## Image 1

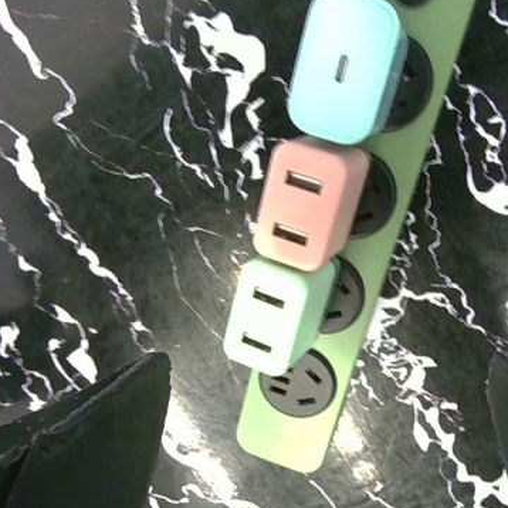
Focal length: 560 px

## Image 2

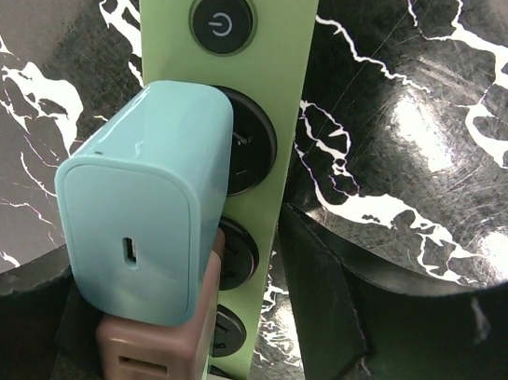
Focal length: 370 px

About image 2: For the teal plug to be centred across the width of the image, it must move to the right.
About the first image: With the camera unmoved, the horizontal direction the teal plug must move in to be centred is left.
